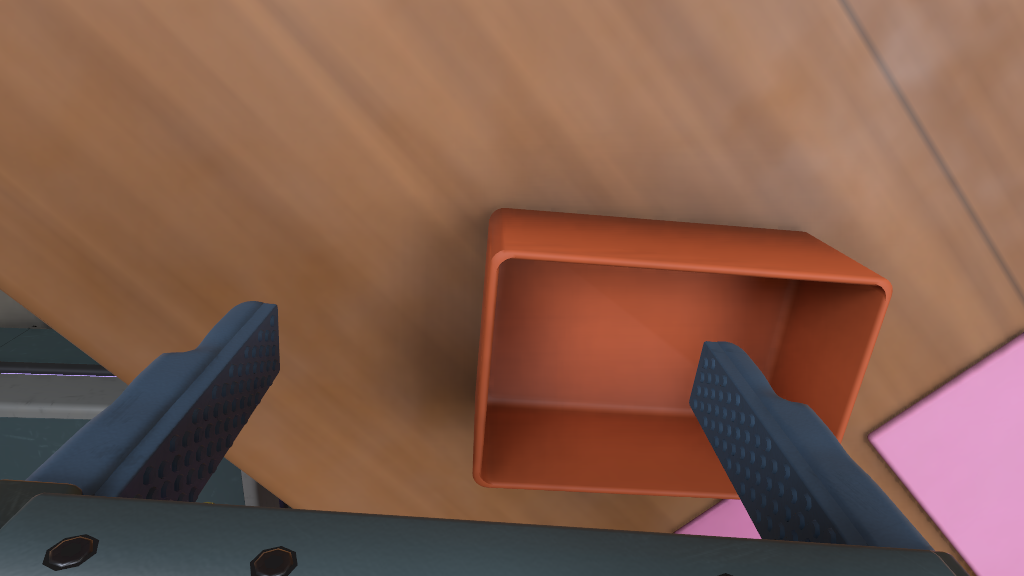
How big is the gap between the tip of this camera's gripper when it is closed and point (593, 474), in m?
0.089

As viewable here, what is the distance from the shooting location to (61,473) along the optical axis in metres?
0.091

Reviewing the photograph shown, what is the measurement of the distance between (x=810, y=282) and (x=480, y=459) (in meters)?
0.144

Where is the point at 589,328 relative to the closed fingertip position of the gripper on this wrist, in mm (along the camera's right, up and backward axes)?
(38, 1, -91)

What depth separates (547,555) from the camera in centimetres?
7.0

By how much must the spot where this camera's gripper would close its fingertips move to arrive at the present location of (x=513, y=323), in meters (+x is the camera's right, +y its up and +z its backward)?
(0.006, 0.003, -0.089)

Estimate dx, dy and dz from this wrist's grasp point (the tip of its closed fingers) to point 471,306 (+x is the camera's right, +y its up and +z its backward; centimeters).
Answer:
(-1.1, 1.0, -8.8)

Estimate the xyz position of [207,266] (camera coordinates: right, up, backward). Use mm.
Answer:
(-120, 8, -241)

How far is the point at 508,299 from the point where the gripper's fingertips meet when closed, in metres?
0.086

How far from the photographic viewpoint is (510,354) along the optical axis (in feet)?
0.843

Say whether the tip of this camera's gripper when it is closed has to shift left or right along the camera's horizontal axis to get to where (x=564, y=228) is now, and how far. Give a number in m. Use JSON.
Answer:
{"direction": "right", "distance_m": 0.024}

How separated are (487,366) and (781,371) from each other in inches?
5.27

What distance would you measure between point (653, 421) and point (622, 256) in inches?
4.08

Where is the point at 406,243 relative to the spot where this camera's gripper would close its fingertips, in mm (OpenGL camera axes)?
(-36, 35, -77)

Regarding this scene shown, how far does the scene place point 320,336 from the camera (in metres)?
0.254

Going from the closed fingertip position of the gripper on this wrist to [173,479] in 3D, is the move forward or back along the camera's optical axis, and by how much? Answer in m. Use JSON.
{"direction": "back", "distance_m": 0.056}

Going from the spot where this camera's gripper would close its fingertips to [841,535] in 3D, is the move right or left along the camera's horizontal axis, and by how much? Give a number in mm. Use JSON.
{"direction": "right", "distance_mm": 58}

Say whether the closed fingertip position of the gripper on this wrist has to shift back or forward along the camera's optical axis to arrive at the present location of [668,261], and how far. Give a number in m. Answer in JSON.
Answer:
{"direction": "forward", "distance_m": 0.026}

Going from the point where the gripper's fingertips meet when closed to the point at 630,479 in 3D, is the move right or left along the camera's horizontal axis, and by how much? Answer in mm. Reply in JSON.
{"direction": "right", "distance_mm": 49}

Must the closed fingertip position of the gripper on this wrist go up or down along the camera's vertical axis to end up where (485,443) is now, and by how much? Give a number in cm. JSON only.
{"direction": "down", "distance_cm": 4.3}
